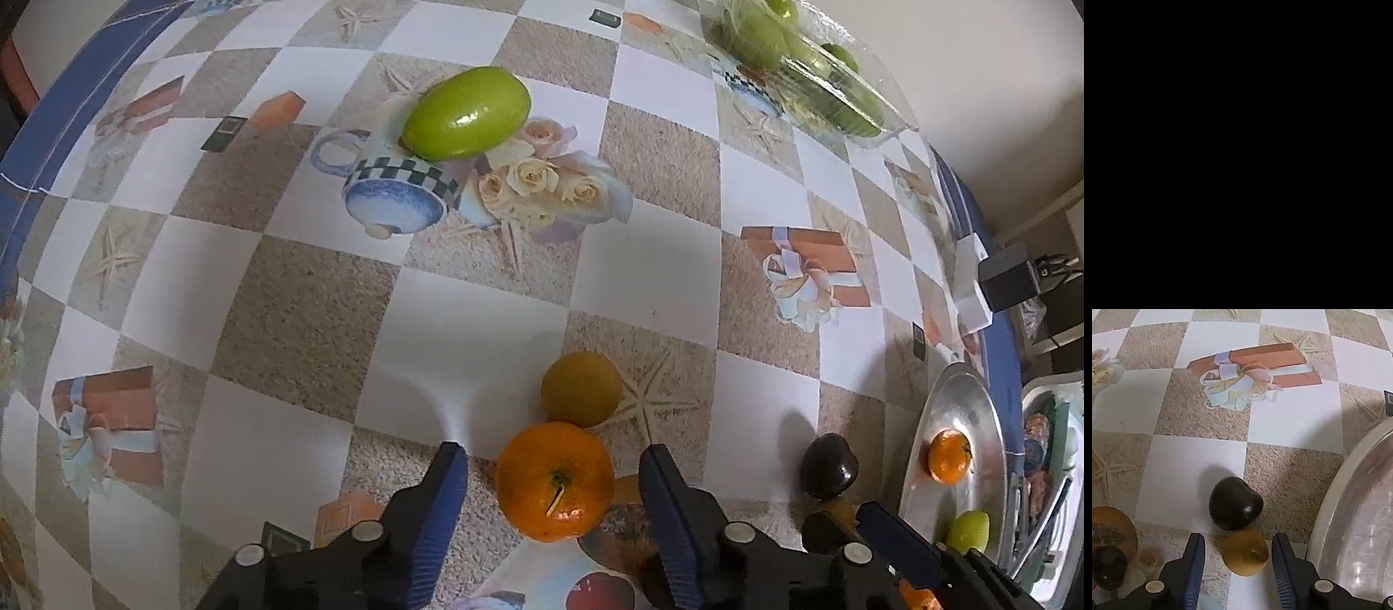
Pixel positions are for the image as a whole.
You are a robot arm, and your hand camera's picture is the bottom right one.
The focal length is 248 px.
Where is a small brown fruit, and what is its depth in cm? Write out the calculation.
Pixel: (1246, 553)
Edges: (1223, 561), (1267, 545)
Size in the image = √((1267 − 1223)² + (561 − 545)²) = 47 px
Actual size ≈ 2.5 cm
Distance = focal length × actual size / size in the image = 248 × 2.5 / 47 = 13.2 cm
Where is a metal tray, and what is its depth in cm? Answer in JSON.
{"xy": [1358, 450], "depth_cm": 12.4}
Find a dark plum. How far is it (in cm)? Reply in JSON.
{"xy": [1235, 502], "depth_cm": 12.9}
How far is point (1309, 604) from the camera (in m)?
0.07
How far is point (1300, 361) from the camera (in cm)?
18.2
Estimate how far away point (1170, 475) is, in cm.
15.8
